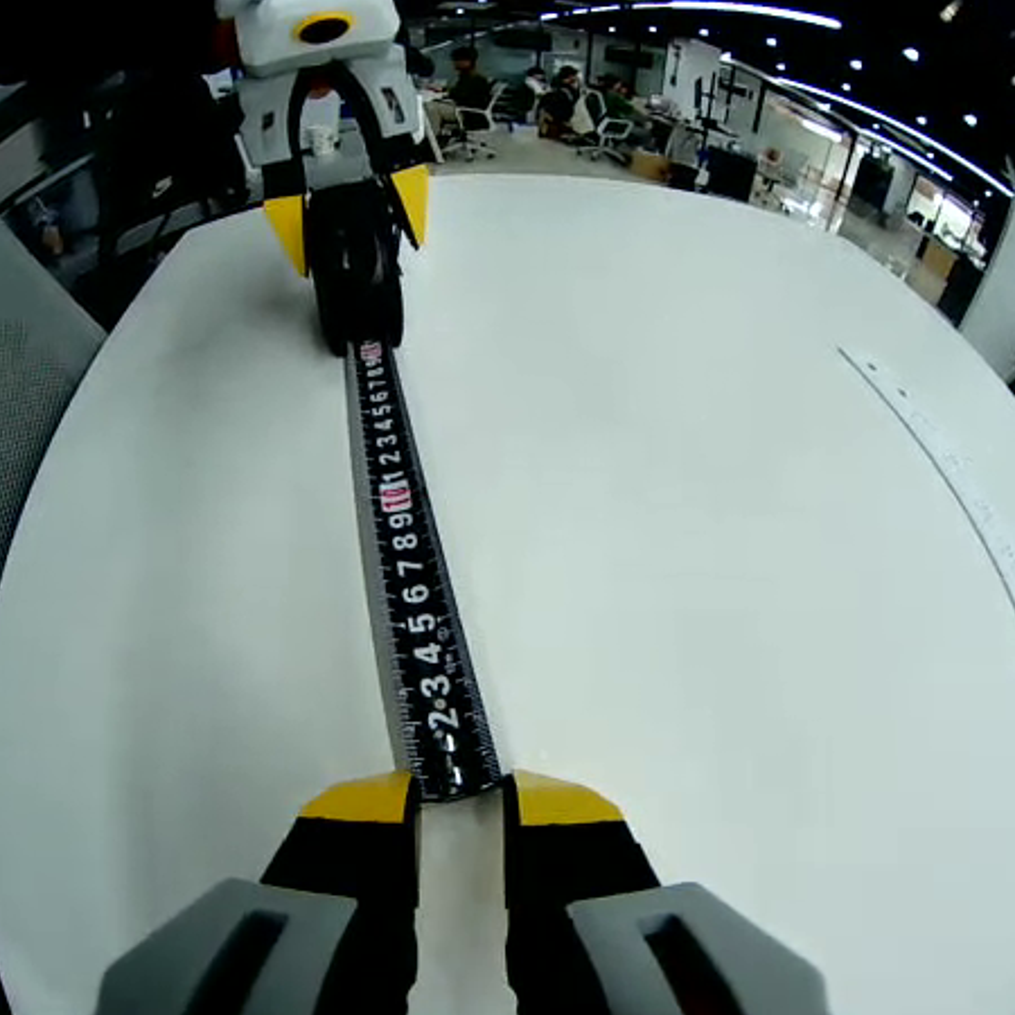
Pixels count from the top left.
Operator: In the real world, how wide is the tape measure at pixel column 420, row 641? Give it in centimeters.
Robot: Maybe 2.7 centimeters.
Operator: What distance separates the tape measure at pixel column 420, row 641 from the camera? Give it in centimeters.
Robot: 13.9 centimeters or so.
